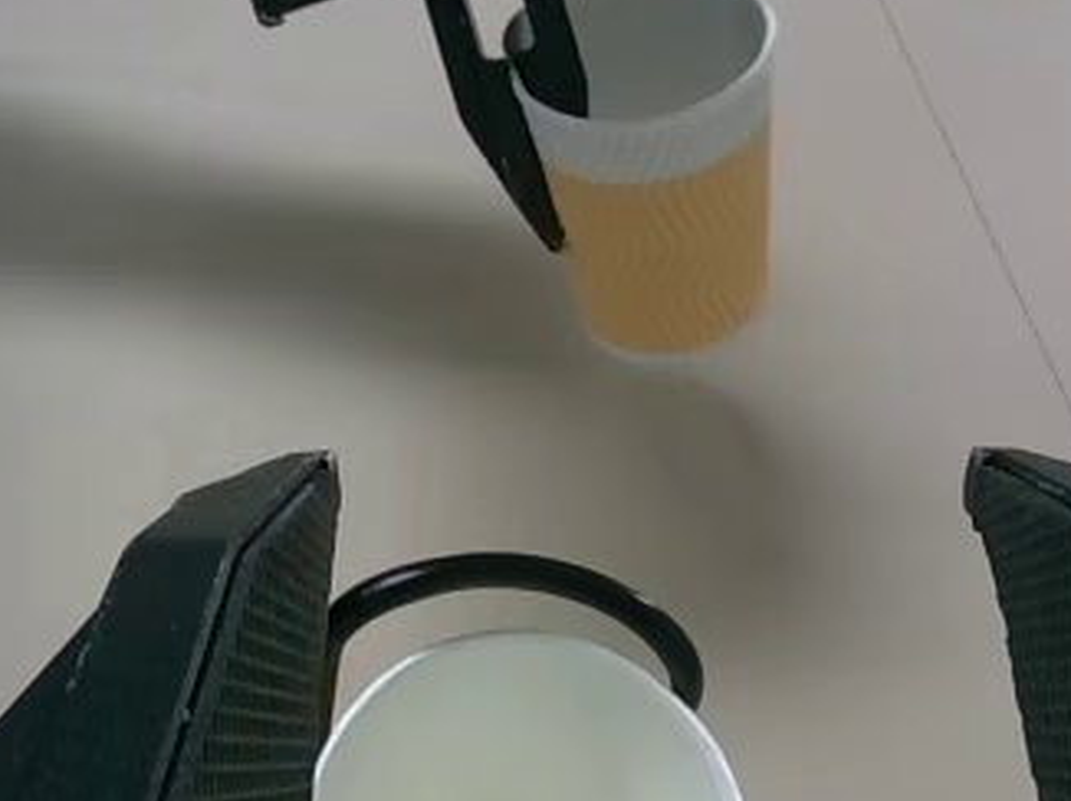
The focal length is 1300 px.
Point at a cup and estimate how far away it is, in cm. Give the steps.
Pixel: (658, 178)
Edges: (543, 162), (770, 162)
Apparent size = 770 − 543 = 227 px
Physical size ≈ 5.8 cm
Depth = focal length × physical size / apparent size = 1300 × 5.8 / 227 = 33.2 cm
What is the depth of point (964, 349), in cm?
43.8
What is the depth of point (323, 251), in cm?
41.5
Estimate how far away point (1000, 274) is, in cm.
46.7
